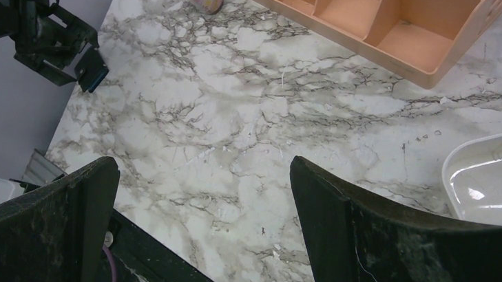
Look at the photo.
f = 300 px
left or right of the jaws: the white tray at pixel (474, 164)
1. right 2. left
1
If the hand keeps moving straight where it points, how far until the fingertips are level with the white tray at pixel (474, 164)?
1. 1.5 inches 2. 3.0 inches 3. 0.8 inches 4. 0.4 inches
2
